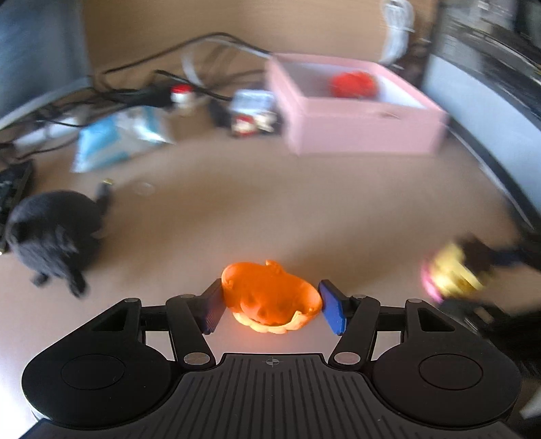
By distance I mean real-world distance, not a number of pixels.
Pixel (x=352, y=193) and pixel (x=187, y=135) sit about 21 cm from each other.
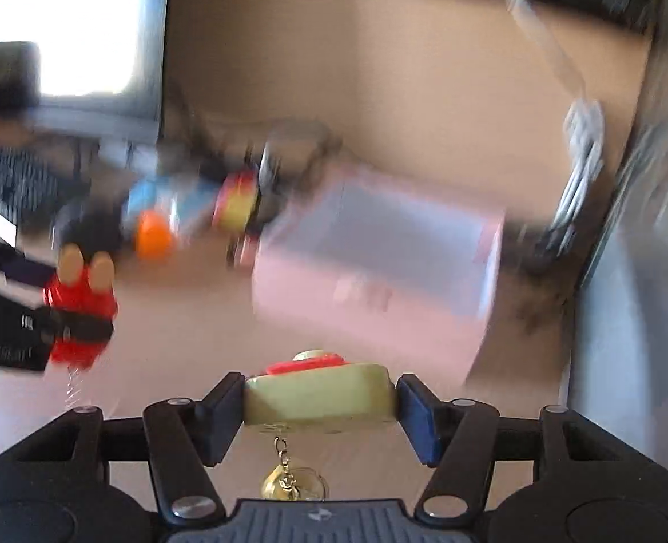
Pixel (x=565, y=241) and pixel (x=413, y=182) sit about 21 cm from each other.
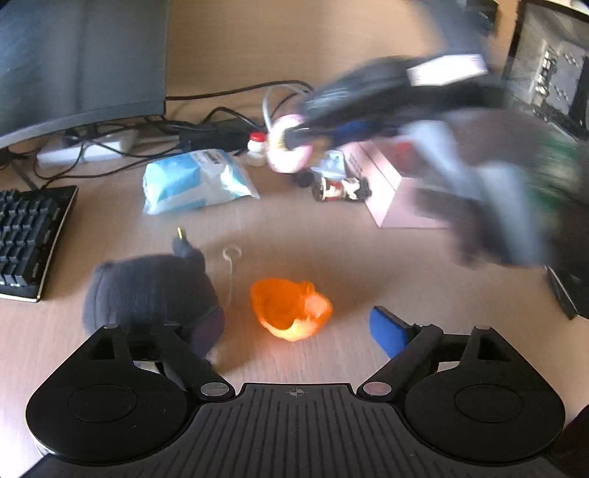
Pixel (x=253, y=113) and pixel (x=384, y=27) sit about 27 cm from each other.
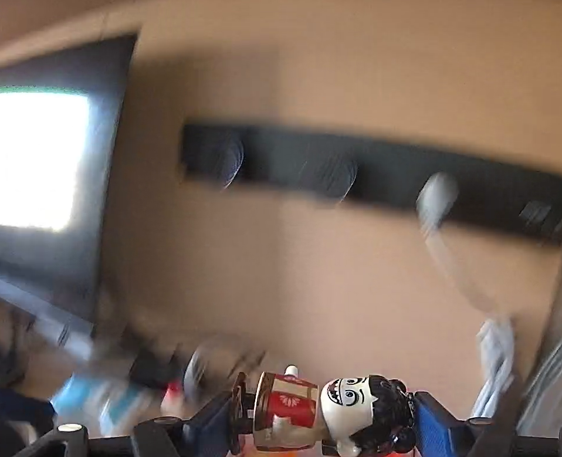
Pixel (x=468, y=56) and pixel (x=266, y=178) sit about 28 cm from each other.
